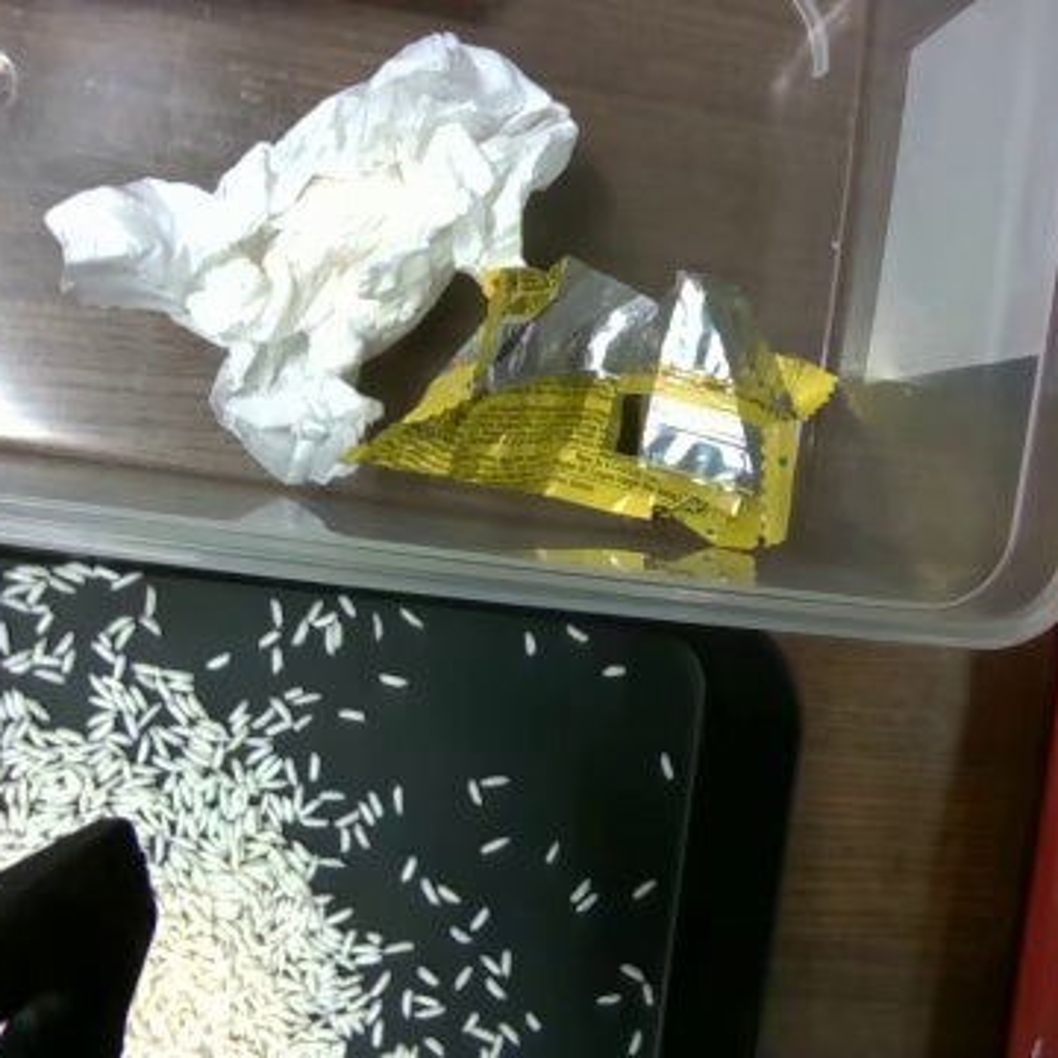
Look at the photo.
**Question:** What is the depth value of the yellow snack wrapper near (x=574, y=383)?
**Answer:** 189 mm

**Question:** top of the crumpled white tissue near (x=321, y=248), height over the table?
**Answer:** 43 mm

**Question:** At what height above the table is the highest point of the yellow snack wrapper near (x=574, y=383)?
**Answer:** 58 mm

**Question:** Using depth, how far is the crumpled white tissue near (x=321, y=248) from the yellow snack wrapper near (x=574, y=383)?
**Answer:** 58 mm

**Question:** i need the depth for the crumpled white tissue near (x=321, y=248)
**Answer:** 192 mm

